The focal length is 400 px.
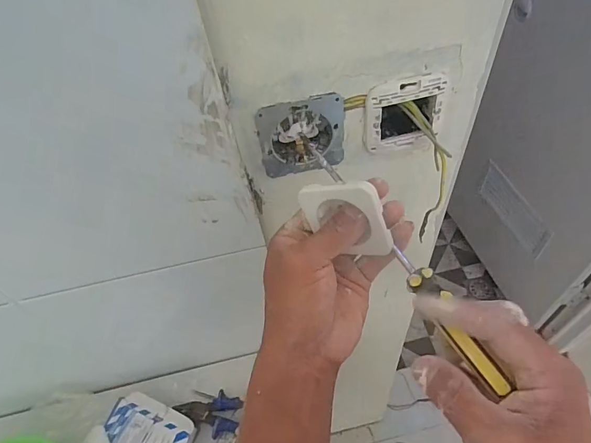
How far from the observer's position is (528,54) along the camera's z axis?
3.716 ft

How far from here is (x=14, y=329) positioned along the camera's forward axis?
72.4 centimetres

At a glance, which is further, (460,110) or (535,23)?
(535,23)

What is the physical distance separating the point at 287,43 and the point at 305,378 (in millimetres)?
225

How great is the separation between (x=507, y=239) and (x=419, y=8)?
1.388 m

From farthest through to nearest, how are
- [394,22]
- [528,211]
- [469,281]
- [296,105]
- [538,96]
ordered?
[469,281]
[528,211]
[538,96]
[296,105]
[394,22]

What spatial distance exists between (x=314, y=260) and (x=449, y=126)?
19.6cm

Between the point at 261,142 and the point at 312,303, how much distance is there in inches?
5.63

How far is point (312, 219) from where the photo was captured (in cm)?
27.5

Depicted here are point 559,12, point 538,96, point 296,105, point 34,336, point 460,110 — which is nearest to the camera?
point 296,105

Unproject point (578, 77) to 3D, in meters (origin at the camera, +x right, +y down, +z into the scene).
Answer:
(0.740, -0.376, 1.024)

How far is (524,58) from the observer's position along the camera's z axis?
45.04 inches

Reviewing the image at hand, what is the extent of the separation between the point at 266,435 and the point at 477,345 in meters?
0.147

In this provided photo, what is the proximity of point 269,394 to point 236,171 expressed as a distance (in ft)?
0.559

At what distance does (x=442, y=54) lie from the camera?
0.304 metres

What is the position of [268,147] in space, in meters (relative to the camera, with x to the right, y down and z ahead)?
(-0.022, -0.061, 0.335)

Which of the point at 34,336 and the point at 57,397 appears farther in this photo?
the point at 34,336

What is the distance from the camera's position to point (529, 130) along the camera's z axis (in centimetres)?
121.1

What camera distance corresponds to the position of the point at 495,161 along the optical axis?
1.364 meters

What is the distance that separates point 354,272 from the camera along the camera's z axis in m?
0.301

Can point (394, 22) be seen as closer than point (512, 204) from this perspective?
Yes

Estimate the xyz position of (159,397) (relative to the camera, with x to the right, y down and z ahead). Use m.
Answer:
(-0.194, 0.253, 0.591)

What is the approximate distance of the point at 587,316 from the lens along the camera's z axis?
116.1 centimetres
